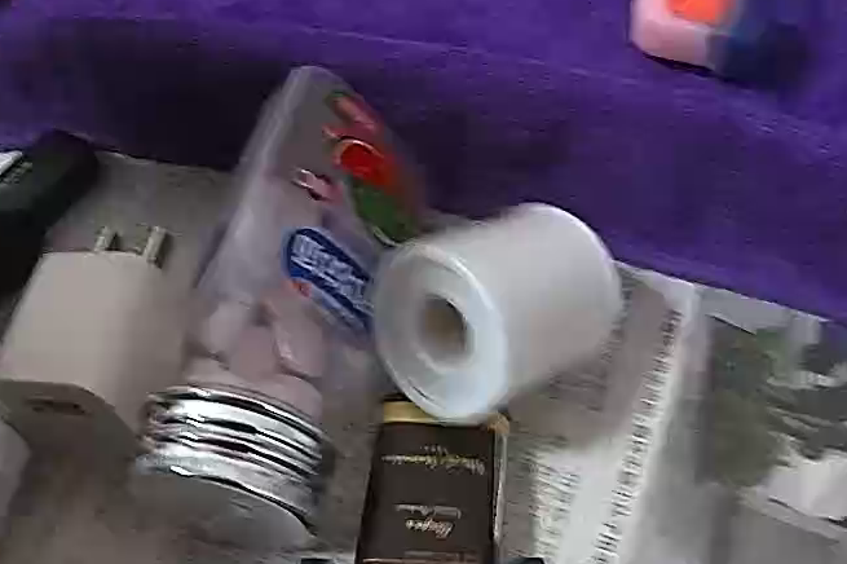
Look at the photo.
Leave the rightmost of the two items and take the other. Which one gets taken, the white tape roll @ x=486, y=311 or the white plug @ x=92, y=339?
=> The white plug
If the image were mirrored left-to-right, which side would the white tape roll @ x=486, y=311 be on relative to the white plug @ x=92, y=339, left or right?
=> Left
